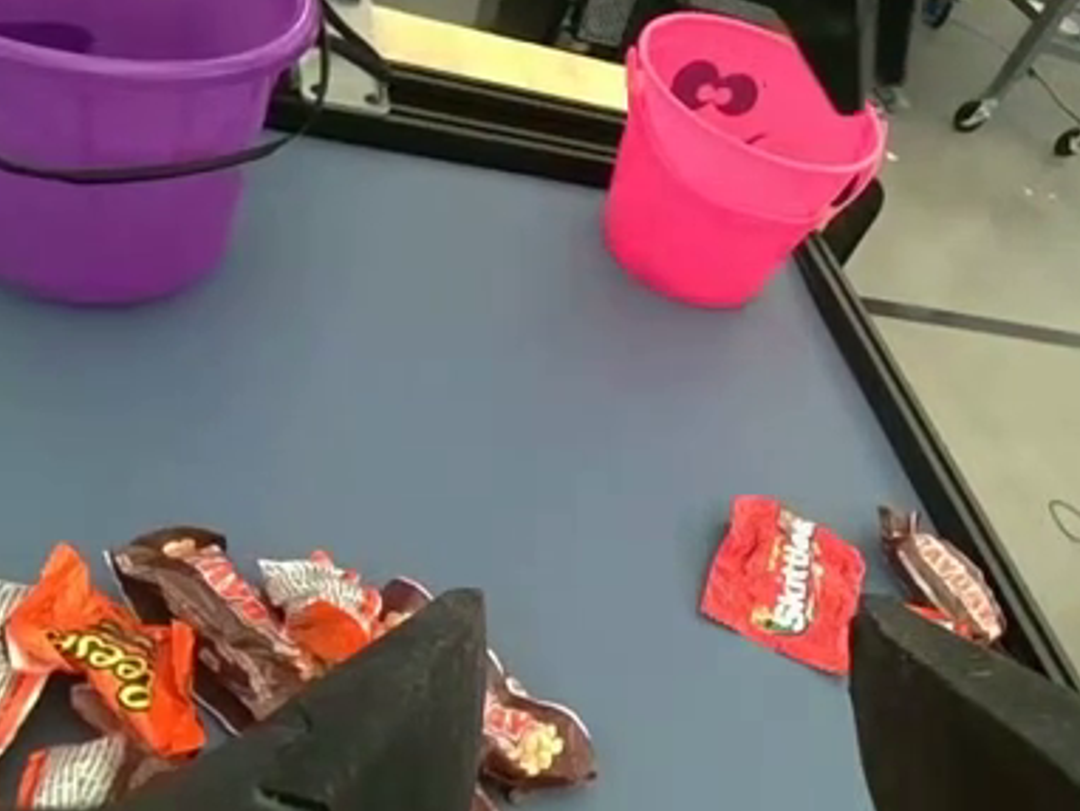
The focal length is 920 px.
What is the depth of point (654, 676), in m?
0.37
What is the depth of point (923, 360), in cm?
225.6
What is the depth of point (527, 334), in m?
0.48
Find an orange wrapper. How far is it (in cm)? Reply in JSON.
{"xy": [77, 634], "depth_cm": 27.0}
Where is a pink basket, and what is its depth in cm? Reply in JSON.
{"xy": [742, 165], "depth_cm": 46.1}
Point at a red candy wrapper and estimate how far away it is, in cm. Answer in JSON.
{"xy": [787, 575], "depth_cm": 42.0}
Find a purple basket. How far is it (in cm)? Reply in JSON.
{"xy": [83, 60], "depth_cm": 28.3}
